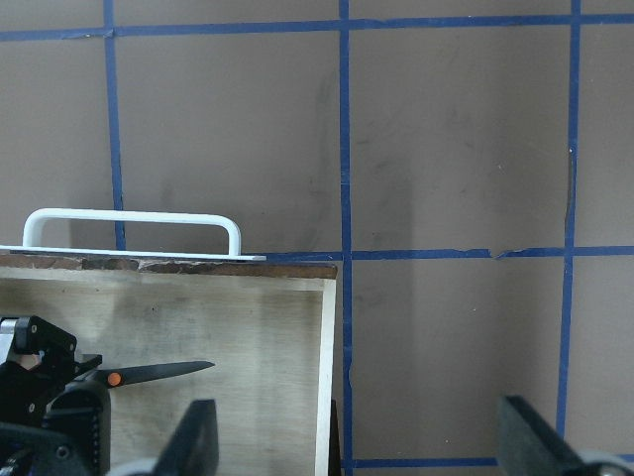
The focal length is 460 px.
Q1. Check the wrist cam and decide if the hand goes up or down to aim at the handle @ (32, 238). Tell me briefly.
A1. Head up to aim at the handle @ (32, 238).

Q2. To get my fingers lined up with the handle @ (32, 238), which way and how far do I move sideways in mm? Tell me briefly.
A2. Best guess: 229 mm left.

Q3. Is the blade @ (113, 377) on the left or right of the gripper as seen in the photo? Tell me briefly.
A3. Looks like left.

